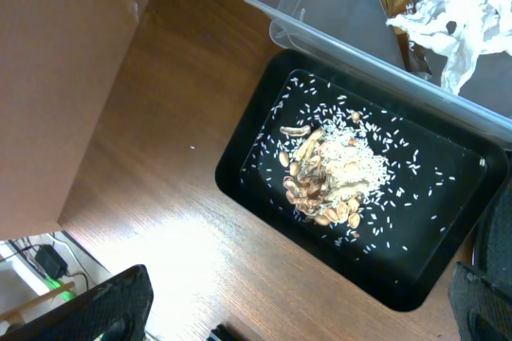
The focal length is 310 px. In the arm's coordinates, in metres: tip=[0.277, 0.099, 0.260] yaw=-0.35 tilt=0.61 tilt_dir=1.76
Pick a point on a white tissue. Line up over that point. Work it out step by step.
White tissue: at (497, 23)
Going straight down, the gripper lands at: (382, 214)
Error right in the image: about 0.108 m
Error up in the image: about 0.181 m
Image right, in the arm's axes = (cos(yaw), sin(yaw)) = (cos(-0.35), sin(-0.35)) = (0.939, -0.343)
Image up, in the arm's axes = (-sin(yaw), cos(yaw)) = (0.343, 0.939)
Move = error right * image right + error up * image up = 0.108 * (0.939, -0.343) + 0.181 * (0.343, 0.939) = (0.163, 0.133) m
Goal = tip + move = (0.277, 0.099) + (0.163, 0.133) = (0.440, 0.232) m
Distance to move = sqrt(0.163^2 + 0.133^2) = 0.210 m
Lined up before the move (within 0.02 m)? 0.210 >= 0.02, so no
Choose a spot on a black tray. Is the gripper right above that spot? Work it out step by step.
Black tray: at (395, 271)
Going straight down, the gripper lands at: (382, 214)
Error right in the image: about 0.014 m
Error up in the image: about -0.063 m
Image right, in the arm's axes = (cos(yaw), sin(yaw)) = (cos(-0.35), sin(-0.35)) = (0.939, -0.343)
Image up, in the arm's axes = (-sin(yaw), cos(yaw)) = (0.343, 0.939)
Move = error right * image right + error up * image up = 0.014 * (0.939, -0.343) + (-0.063) * (0.343, 0.939) = (-0.008, -0.064) m
Goal = tip + move = (0.277, 0.099) + (-0.008, -0.064) = (0.269, 0.035) m
Distance to move = sqrt((-0.008)^2 + (-0.064)^2) = 0.064 m
Lined up (within 0.02 m)? 0.064 >= 0.02, so no
